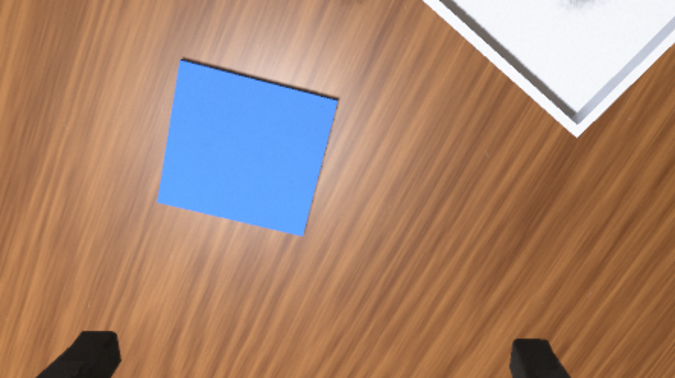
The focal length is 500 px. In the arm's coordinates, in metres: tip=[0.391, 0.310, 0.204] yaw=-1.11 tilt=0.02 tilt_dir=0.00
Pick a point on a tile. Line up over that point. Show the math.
Tile: pixel (244, 148)
Going straight down, the gripper lands at: (348, 117)
Gap right in the image ~ -0.062 m
Gap up in the image ~ -0.019 m
Image right, in the arm's axes = (cos(yaw), sin(yaw)) = (cos(-1.11), sin(-1.11)) = (0.445, -0.896)
Image up, in the arm's axes = (-sin(yaw), cos(yaw)) = (0.896, 0.445)
Move = gap right * image right + gap up * image up = -0.062 * (0.445, -0.896) + (-0.019) * (0.896, 0.445) = (-0.045, 0.047) m
Target = tip + move = (0.391, 0.310) + (-0.045, 0.047) = (0.346, 0.357) m
Distance to move = sqrt((-0.045)**2 + 0.047**2) = 0.065 m
Lined up before the move (within 0.02 m)? 0.065 >= 0.02, so no
